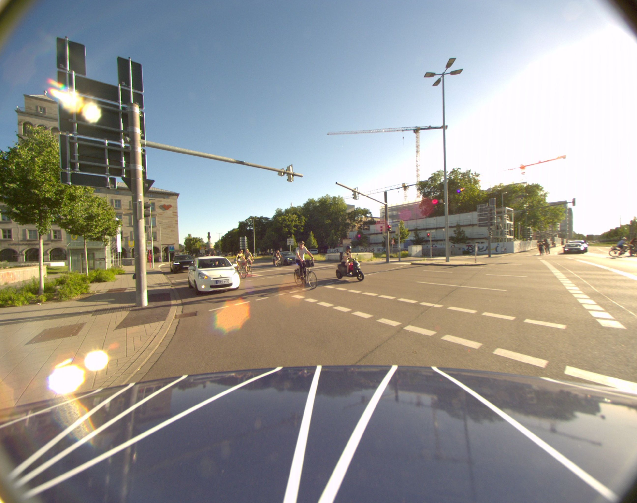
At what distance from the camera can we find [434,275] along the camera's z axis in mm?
11319

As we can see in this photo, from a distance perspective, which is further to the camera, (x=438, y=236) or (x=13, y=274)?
(x=438, y=236)

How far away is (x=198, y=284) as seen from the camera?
8399 mm

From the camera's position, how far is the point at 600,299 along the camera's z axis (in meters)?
5.91

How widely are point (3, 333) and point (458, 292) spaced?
1227cm

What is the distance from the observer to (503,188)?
60.4 meters

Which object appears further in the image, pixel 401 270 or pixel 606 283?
pixel 401 270

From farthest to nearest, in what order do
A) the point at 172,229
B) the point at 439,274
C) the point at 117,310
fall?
the point at 172,229
the point at 439,274
the point at 117,310

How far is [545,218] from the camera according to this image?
188 feet

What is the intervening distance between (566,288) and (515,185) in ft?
228

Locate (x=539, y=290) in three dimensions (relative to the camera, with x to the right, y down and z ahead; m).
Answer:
(7.17, 1.18, 7.30)

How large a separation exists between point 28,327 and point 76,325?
1040 mm

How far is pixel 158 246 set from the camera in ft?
209

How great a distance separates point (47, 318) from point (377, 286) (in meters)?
10.4

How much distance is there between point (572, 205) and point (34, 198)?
39.5 metres

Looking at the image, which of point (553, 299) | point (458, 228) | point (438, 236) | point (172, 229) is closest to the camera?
point (553, 299)

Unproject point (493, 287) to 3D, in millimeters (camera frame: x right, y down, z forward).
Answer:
(6221, 1217, 8029)

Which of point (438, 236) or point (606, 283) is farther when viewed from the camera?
point (438, 236)

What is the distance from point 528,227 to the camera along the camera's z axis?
63780 mm

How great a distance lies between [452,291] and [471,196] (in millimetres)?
56583

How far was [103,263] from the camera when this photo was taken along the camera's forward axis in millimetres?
24378

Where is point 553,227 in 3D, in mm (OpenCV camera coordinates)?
(58347, -6552, 55892)

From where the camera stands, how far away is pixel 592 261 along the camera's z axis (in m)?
15.2
